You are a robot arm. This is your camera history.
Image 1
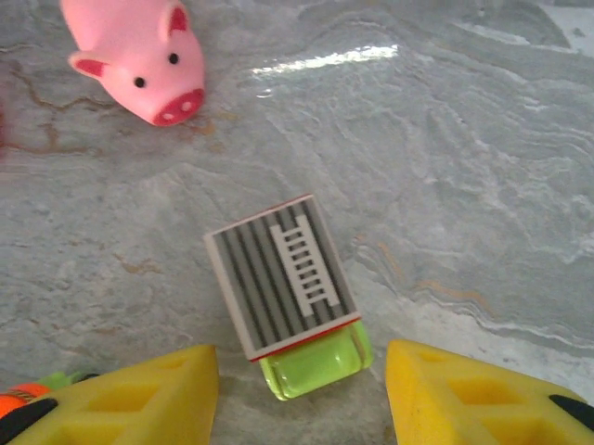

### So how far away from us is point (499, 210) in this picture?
Approx. 114 mm

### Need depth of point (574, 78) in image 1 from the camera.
Approx. 119 mm

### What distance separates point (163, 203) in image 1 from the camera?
Approx. 116 mm

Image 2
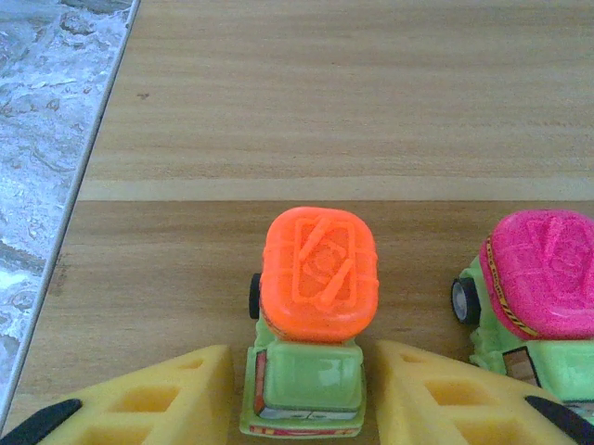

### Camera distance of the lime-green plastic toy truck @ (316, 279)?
Approx. 75 mm

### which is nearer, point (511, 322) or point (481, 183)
Point (511, 322)

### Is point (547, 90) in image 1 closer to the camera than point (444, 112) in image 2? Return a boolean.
True

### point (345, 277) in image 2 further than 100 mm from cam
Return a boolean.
False

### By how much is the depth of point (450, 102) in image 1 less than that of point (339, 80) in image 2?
30 mm

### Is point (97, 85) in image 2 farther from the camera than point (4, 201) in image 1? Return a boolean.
True

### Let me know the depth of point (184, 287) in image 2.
Approx. 110 mm

